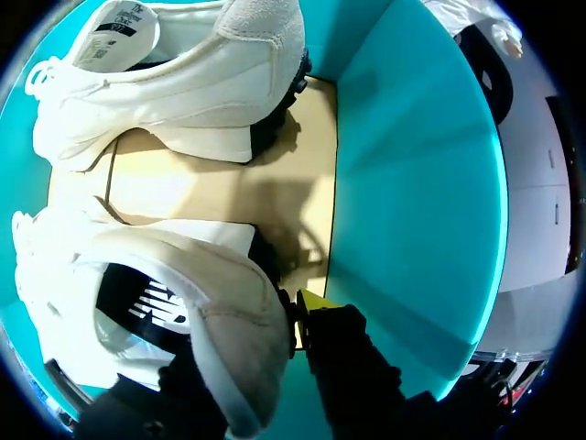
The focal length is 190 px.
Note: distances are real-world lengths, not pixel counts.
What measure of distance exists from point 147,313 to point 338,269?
0.143m

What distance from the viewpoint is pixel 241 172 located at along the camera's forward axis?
14.8cm

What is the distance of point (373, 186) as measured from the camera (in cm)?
10.9

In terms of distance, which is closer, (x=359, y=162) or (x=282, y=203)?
(x=359, y=162)

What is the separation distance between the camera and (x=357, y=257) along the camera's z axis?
0.394ft

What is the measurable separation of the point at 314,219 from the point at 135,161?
169mm

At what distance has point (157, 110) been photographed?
7.1cm

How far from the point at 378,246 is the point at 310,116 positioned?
12.6 cm

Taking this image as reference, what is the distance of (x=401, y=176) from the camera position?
8.3 cm

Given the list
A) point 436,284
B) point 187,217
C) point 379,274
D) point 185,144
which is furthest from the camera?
point 187,217

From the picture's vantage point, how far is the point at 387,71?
82 millimetres

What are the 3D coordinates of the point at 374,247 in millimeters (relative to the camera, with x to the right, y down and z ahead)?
(51, 16, 104)

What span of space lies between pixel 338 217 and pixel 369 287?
0.065 metres

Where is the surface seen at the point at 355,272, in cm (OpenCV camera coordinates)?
(4.6, 3.5, 11.9)

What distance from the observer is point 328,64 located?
0.134 metres

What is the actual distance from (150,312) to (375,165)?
0.170m

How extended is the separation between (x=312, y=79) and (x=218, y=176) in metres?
0.134

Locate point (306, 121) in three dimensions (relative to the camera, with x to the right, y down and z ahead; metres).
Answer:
(0.018, -0.087, 0.157)

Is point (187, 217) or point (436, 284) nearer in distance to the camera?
point (436, 284)

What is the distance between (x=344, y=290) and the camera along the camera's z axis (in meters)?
0.130

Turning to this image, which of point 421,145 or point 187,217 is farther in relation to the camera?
point 187,217

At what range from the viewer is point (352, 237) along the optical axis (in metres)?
0.128

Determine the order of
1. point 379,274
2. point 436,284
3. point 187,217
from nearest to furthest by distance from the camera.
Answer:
point 436,284, point 379,274, point 187,217
